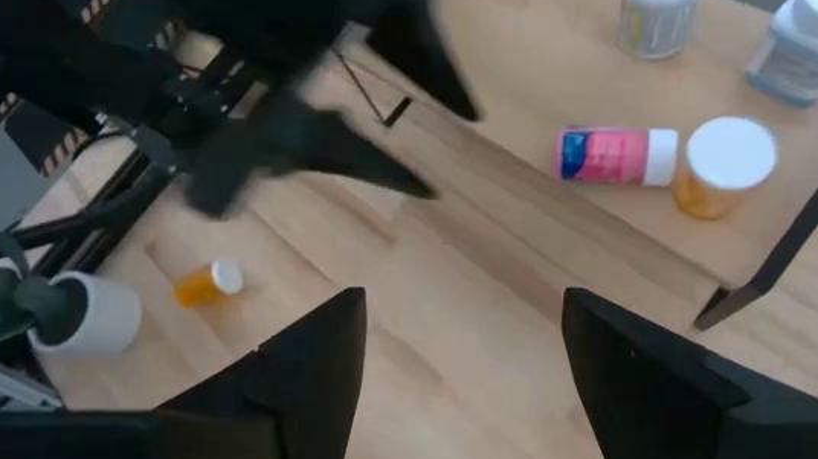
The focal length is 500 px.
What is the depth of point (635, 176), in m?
0.34
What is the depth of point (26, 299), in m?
0.48
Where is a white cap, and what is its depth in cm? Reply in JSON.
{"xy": [730, 151], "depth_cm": 28.0}
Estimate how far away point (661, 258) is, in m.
0.47
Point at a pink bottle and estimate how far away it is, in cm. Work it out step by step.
Location: (605, 156)
Edge pixels: (616, 182), (617, 129)
Size in the image = √((617 - 616)² + (182 - 129)²) = 53 px
Actual size ≈ 3.6 cm
Depth = focal length × actual size / size in the image = 500 × 3.6 / 53 = 34.0 cm
